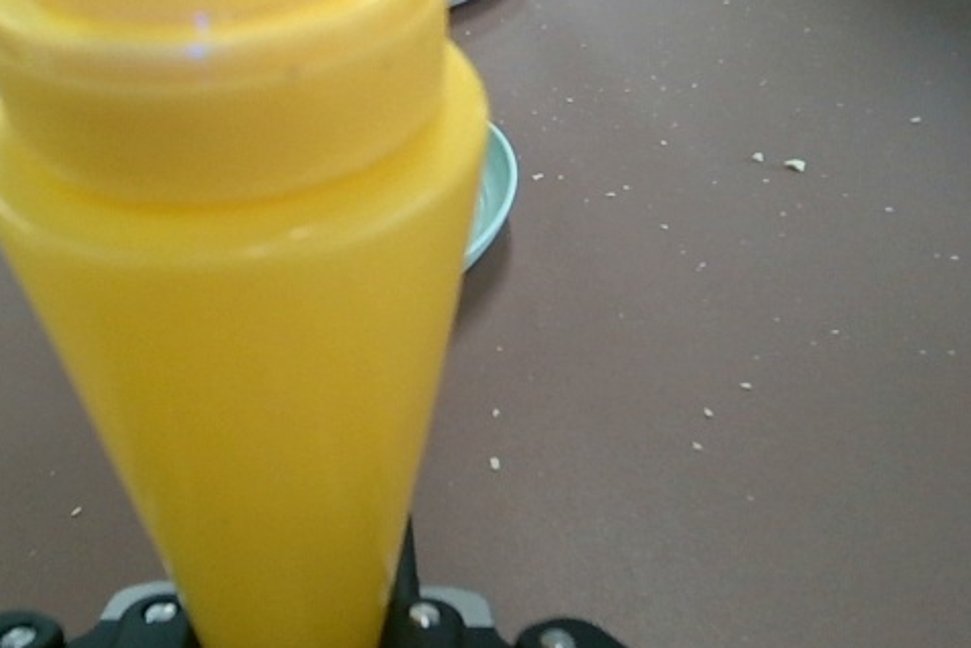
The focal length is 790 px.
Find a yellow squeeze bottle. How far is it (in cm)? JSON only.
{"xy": [226, 145], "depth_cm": 5.6}
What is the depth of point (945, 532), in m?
0.230
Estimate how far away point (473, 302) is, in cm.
33.6
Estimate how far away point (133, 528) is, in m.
0.271
